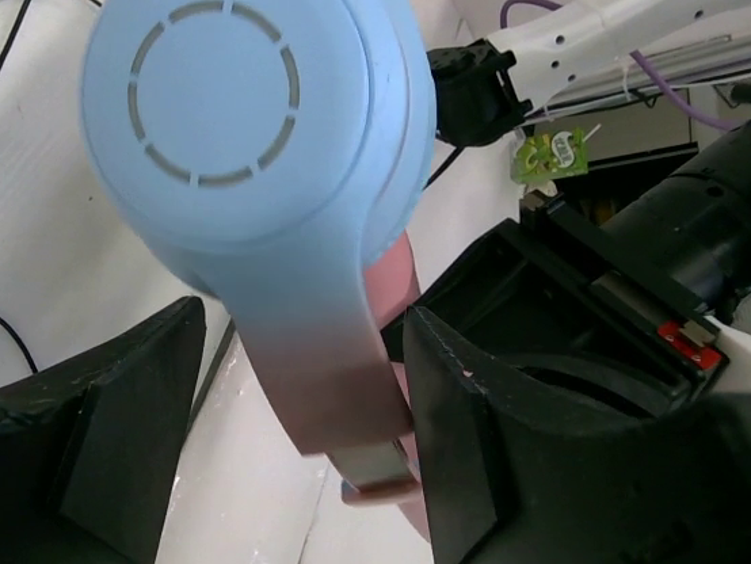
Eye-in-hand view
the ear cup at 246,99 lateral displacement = Left: 8 millimetres
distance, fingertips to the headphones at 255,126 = 65 millimetres
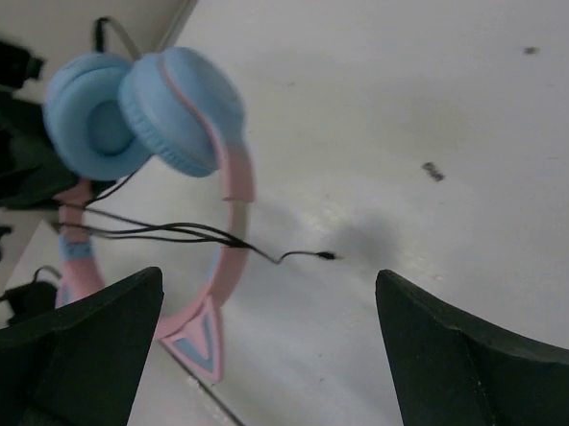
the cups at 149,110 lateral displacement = Left: 74 millimetres
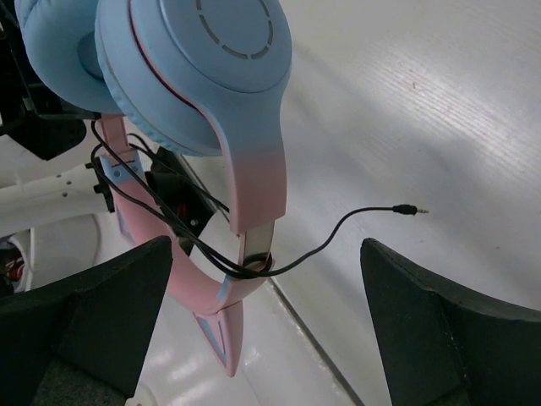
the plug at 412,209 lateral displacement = Right: 144 millimetres
